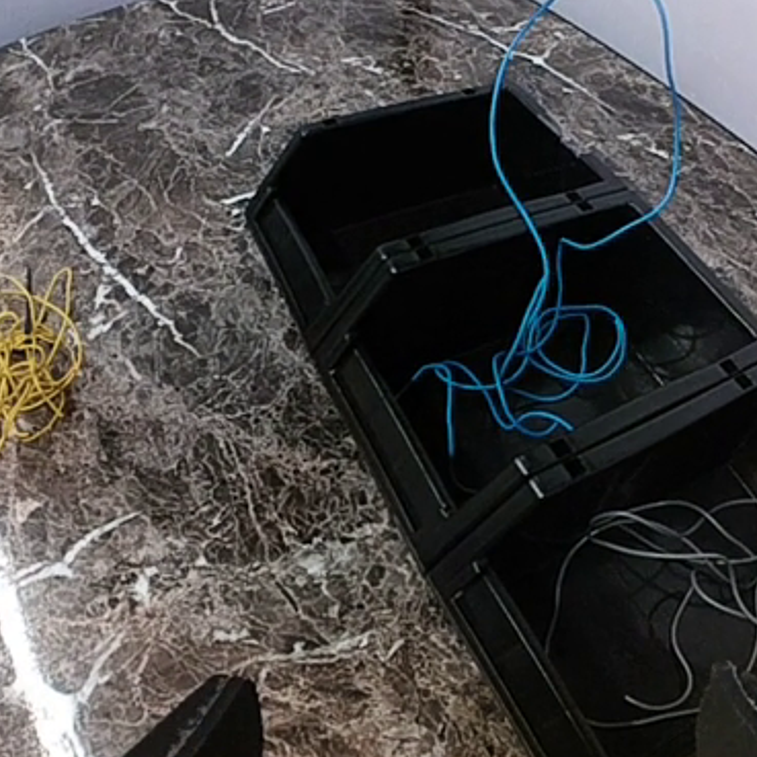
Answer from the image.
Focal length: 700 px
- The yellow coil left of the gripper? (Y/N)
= Y
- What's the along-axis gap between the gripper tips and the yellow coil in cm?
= 23.8
